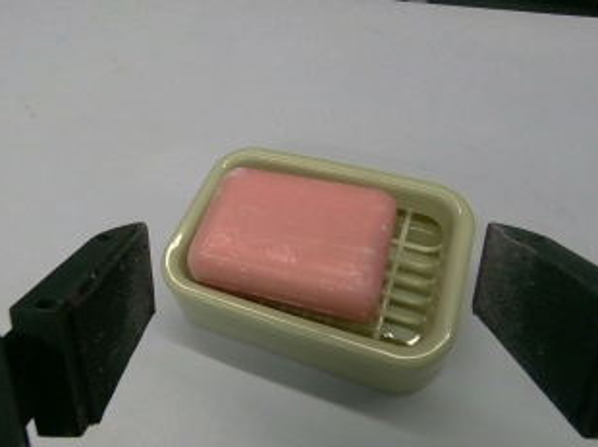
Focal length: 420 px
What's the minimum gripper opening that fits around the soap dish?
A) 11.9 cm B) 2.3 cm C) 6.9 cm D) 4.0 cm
A
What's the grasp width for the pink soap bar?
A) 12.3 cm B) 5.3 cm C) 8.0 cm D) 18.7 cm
B
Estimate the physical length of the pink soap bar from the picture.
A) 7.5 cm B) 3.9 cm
A
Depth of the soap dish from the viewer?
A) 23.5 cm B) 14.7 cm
B
